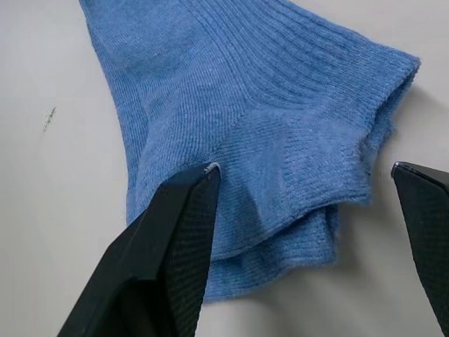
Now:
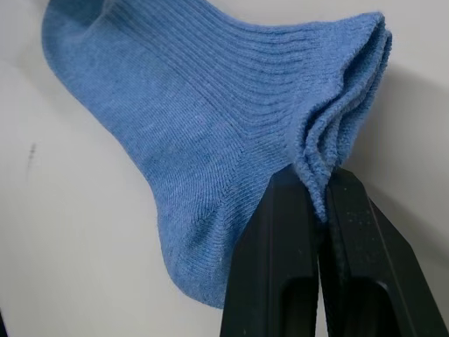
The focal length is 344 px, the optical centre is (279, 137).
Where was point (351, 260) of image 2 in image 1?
on the gripper
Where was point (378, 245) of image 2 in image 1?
on the gripper
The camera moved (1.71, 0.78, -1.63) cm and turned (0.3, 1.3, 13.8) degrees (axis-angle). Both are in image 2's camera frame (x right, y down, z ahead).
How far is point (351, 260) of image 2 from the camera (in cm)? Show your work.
Same point in image 1: it moves with the camera, so can't triangulate
Depth by eye ~ 6.0 cm
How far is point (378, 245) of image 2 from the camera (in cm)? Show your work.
Same point in image 1: it moves with the camera, so can't triangulate
Depth by eye ~ 6.2 cm
